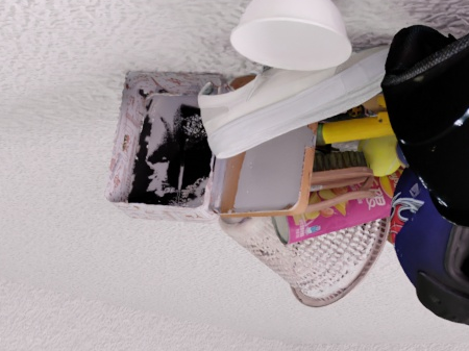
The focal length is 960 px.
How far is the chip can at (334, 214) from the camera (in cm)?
132.5
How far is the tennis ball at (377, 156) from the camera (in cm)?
130.4
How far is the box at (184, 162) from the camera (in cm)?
116.1
